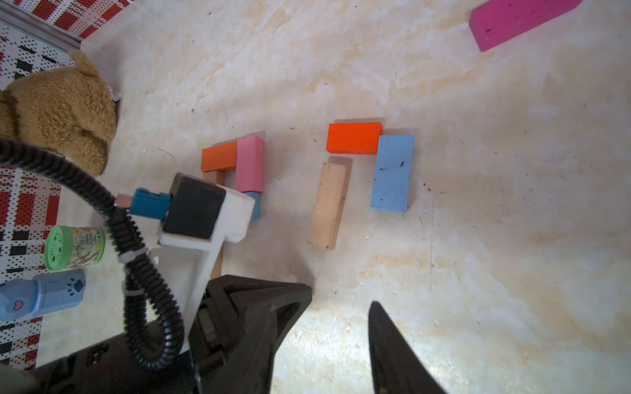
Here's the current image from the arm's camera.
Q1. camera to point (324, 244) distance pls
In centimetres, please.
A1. 20.5 cm.

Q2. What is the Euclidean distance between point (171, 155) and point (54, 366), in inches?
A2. 11.1 in.

